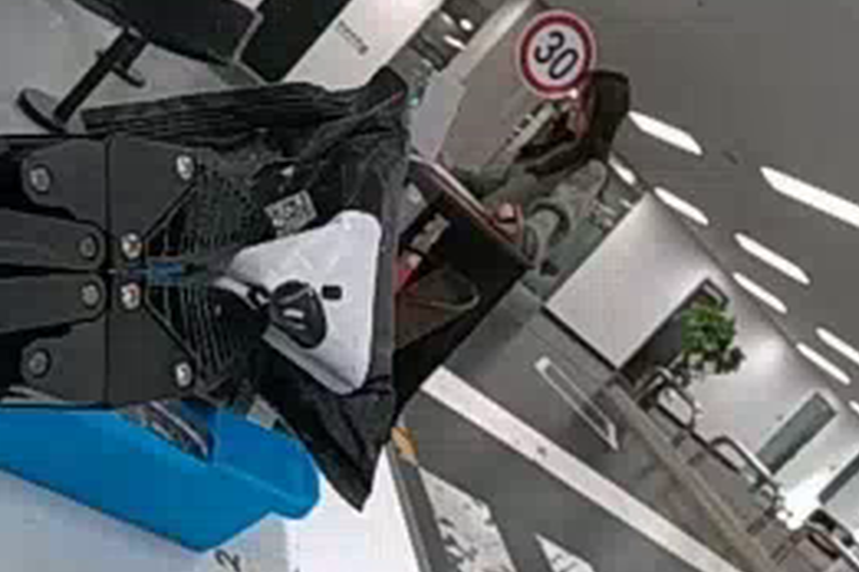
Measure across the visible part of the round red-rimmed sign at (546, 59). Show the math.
Actual size ≈ 42.5 cm
Edge pixels: (525, 81), (583, 23)
Apparent size = sqrt((583 - 525)^2 + (81 - 23)^2) = 82 px
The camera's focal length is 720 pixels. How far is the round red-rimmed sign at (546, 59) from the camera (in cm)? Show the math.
Distance = focal length * actual size / apparent size = 720 * 42.5 / 82 = 373.2 cm
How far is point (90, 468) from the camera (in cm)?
38.3
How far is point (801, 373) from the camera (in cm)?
661.1
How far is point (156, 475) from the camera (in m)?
0.391
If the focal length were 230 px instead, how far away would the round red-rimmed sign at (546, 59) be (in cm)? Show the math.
Distance = focal length * actual size / apparent size = 230 * 42.5 / 82 = 119.2 cm
